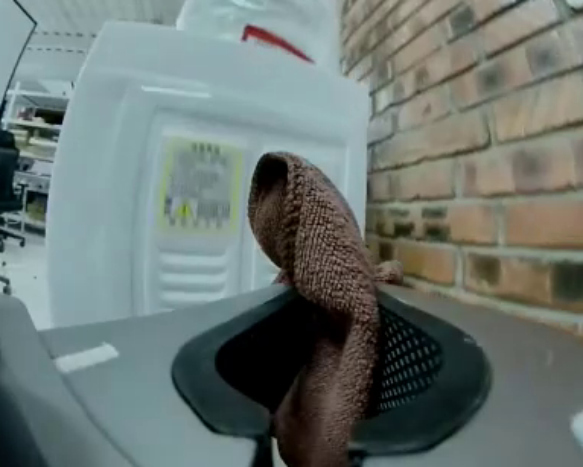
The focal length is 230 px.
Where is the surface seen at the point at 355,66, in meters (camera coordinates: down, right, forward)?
(-0.419, 0.153, 0.463)

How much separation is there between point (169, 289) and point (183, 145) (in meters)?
0.11

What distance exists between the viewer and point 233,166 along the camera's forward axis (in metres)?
0.18

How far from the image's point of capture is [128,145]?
149 millimetres

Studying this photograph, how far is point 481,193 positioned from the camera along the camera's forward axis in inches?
8.59

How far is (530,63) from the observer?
121 millimetres

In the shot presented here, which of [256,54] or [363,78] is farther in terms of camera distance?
[363,78]

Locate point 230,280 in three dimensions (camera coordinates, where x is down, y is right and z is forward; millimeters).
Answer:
(38, -48, 188)

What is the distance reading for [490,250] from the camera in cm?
21.4

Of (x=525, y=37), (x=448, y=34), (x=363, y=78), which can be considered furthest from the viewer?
(x=363, y=78)

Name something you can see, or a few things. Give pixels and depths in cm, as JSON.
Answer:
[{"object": "brown cloth", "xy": [318, 291], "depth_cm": 7.5}]

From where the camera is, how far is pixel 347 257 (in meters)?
0.07

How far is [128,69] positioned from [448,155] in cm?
37.3

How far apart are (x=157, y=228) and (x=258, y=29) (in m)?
0.23

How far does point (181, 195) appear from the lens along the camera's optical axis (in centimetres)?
16.8

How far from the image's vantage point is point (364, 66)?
0.43 metres

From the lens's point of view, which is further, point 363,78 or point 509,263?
point 363,78

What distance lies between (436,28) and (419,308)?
0.43 m
